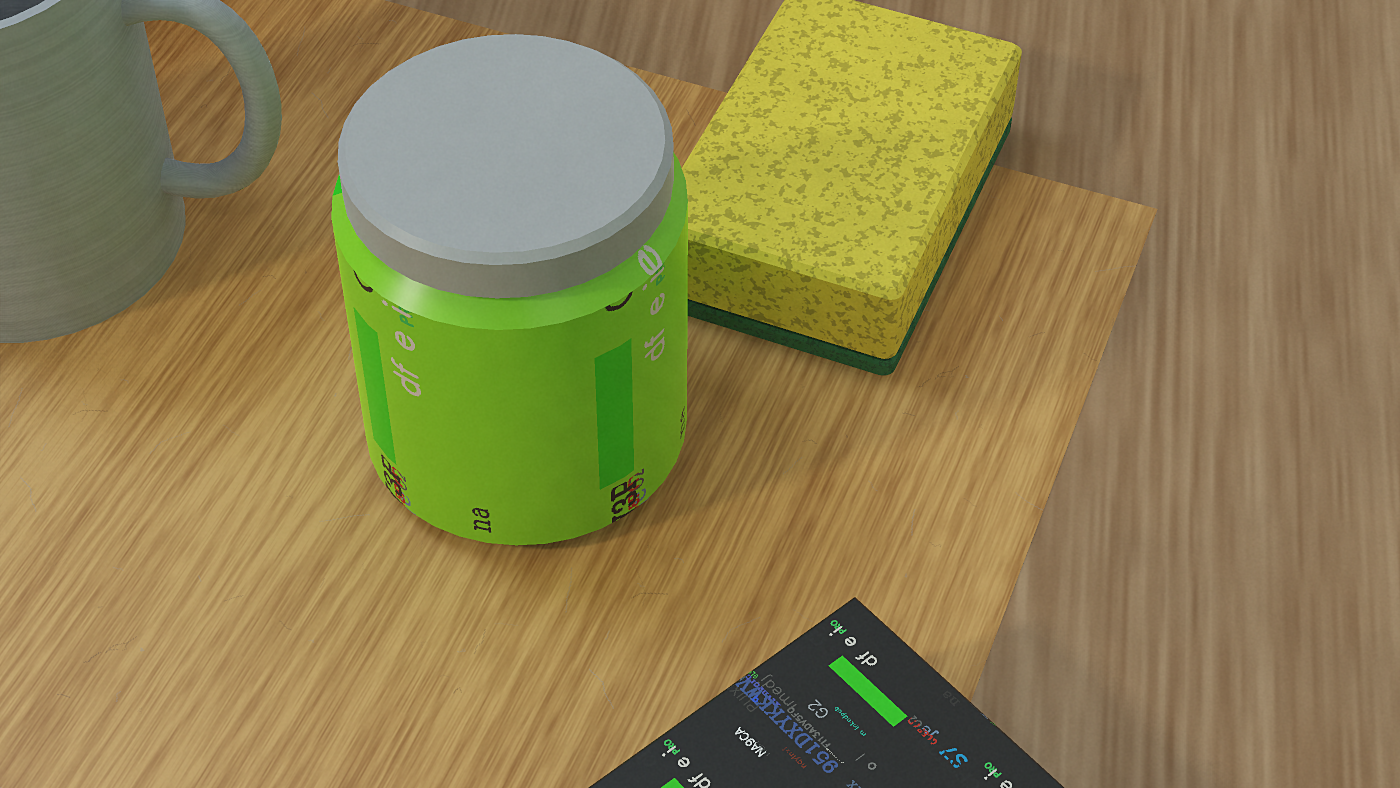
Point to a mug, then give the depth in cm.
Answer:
(105, 155), 62.3 cm

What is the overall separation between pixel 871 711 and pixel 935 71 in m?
0.227

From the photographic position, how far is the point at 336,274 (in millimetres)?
672

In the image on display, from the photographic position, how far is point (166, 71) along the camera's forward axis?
0.729 meters

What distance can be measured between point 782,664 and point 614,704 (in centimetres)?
5.6

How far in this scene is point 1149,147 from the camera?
0.710 meters

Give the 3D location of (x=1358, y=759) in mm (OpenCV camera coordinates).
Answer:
(161, 89, 567)

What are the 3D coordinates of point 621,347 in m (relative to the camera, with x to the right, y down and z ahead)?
(-0.019, -0.011, 0.557)

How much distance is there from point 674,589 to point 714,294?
0.094 meters

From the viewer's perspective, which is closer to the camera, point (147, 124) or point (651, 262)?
point (651, 262)

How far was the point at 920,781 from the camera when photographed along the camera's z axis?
1.702 feet

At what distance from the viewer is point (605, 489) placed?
593 mm

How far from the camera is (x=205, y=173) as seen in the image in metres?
0.655

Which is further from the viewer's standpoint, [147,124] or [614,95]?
[147,124]

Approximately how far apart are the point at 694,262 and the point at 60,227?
0.566 ft

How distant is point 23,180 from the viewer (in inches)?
24.02

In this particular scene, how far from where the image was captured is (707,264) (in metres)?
0.642

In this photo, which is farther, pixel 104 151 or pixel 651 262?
pixel 104 151
